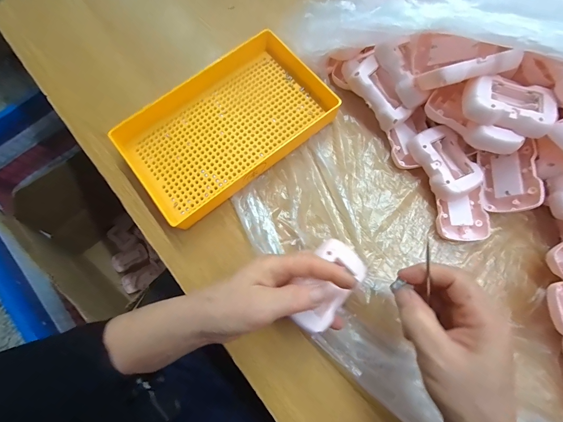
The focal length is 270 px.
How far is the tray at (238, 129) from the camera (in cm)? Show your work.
Edge pixels: (141, 185), (308, 68)
Physical size ≈ 25.1 cm
Apparent size = √((308 - 141)² + (185 - 68)²) = 204 px
Depth = focal length · physical size / apparent size = 270 · 25.1 / 204 = 33.2 cm
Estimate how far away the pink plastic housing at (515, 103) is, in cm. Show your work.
Edge pixels: (462, 93), (557, 118)
Physical size ≈ 10.0 cm
Apparent size = √((557 - 462)² + (118 - 93)²) = 98 px
Depth = focal length · physical size / apparent size = 270 · 10.0 / 98 = 27.6 cm
